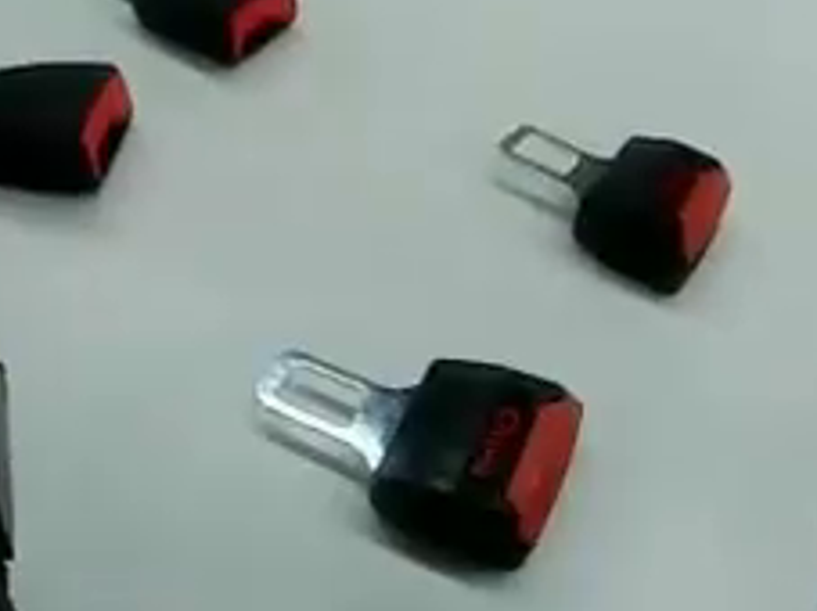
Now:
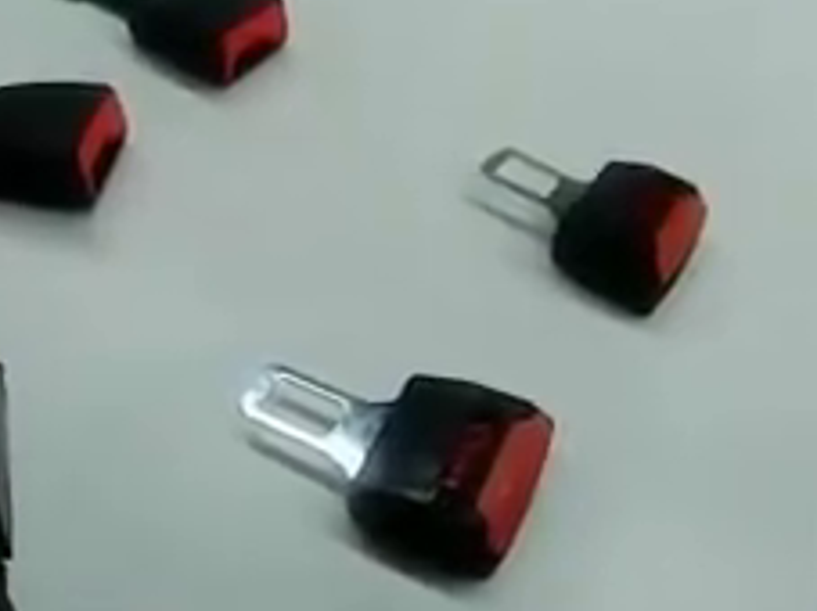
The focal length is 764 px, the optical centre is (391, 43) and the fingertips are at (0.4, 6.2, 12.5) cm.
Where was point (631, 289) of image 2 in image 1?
[656, 268]
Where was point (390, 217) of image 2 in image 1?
[406, 197]
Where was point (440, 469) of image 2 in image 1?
[467, 456]
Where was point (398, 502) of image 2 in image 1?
[422, 492]
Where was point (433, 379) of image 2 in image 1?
[457, 363]
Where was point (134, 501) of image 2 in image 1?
[146, 494]
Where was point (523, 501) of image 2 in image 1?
[553, 488]
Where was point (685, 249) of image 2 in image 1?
[710, 227]
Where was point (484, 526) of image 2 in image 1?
[514, 515]
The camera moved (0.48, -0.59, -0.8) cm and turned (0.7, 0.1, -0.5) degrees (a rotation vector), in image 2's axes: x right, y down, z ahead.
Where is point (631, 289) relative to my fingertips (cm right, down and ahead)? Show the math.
In image 1: (656, 268)
Lens distortion: large, but it mostly cancels out here
With the camera's turn undone = (656, 268) rotated by (-0.7, -0.1, 0.5) degrees = (653, 280)
Shift in x = 653 − 631 = 22 px
Pixels from centre = 653 − 391 = 262 px
Depth = (focal length × move right − pixels from centre × move ahead) / shift = (764 × 0.48 − 262 × (-0.8)) / 22 = (366.72 − (-209.6)) / 22 = 576.32 / 22 = 26.2 cm
Right of the camera ≈ 8.9 cm
Down from the camera ≈ 9.1 cm
Offset = (right, down, depth) − fingertips = (8.9, 9.1, 26.2) − (0.4, 6.2, 12.5) = (8.5, 2.9, 13.7) cm
Between the fingers? no
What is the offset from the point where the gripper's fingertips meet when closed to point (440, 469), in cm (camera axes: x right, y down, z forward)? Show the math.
In image 1: (467, 456)
Lens distortion: too large to triangulate
Depth ≈ 18.4 cm
Right of the camera ≈ 1.3 cm
Down from the camera ≈ 11.6 cm
Offset = (right, down, depth) − fingertips = (1.3, 11.6, 18.4) − (0.4, 6.2, 12.5) = (0.9, 5.4, 5.9) cm
Between the fingers? no
